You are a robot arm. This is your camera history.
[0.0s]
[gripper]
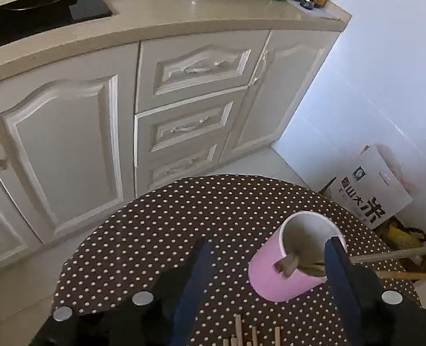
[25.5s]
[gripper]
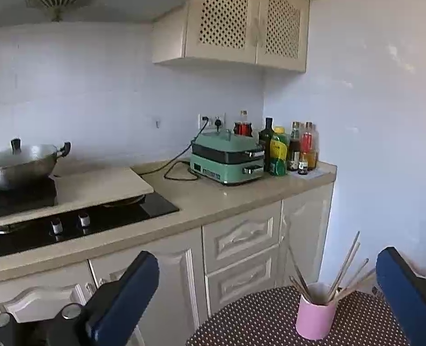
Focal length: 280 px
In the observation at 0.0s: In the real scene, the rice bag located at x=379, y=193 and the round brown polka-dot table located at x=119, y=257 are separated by 35.7 inches, point to point.
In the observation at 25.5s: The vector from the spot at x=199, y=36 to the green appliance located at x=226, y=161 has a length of 20.7 inches.
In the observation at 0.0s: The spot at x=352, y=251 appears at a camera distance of 15.7 inches.
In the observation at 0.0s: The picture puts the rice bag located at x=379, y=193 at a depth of 34.9 inches.
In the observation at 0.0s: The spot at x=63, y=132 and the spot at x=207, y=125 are 20.0 inches apart.
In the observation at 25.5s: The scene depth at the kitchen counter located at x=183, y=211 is 38.2 inches.
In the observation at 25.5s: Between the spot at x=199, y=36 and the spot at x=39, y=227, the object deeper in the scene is the spot at x=199, y=36.
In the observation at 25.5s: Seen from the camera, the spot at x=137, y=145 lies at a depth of 52.8 inches.
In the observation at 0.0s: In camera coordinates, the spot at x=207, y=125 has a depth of 38.2 inches.
